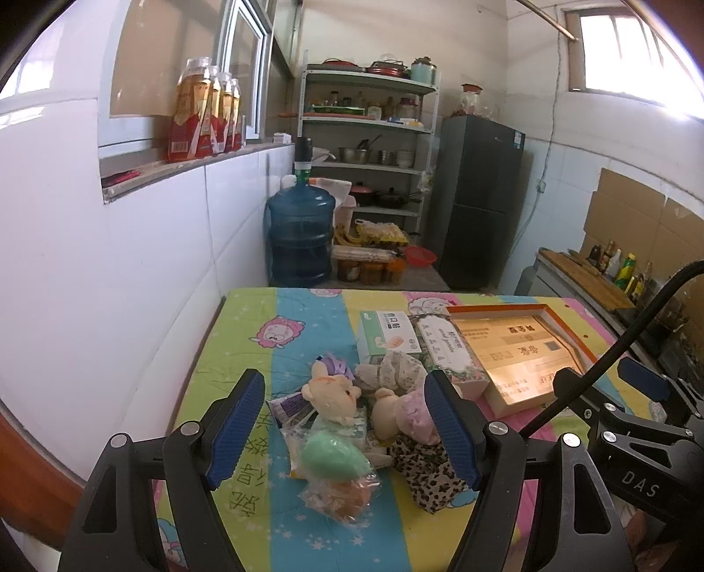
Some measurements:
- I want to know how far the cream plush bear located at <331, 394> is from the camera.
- 253 mm
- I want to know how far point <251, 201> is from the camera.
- 738 mm
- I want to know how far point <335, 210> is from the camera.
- 1406 mm
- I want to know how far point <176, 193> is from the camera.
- 306 mm
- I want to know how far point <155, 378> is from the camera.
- 265 mm
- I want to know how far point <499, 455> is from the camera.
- 62 mm
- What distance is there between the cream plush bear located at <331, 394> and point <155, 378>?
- 222 mm
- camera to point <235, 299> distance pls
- 505 mm
